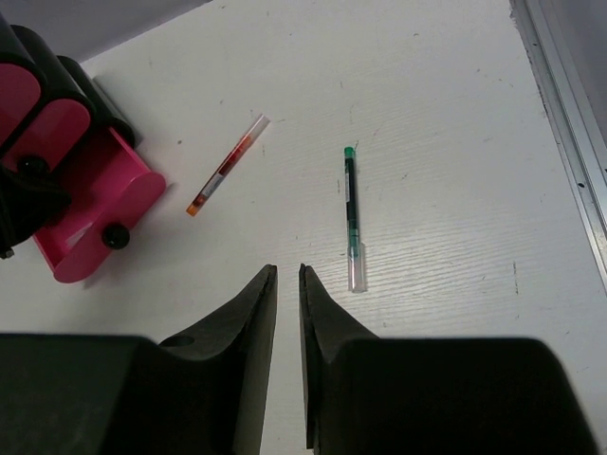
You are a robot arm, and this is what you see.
[request] Which way, left or right, should a helper shove the green pen at x=351, y=213, as seen by the camera, so the gap between it and the gripper shrinks?
[reply] left
[request] If a vertical line swept across the image from left to right, which would it hit last: the green pen at x=351, y=213 or the orange pen at x=228, y=166?
[reply] the green pen
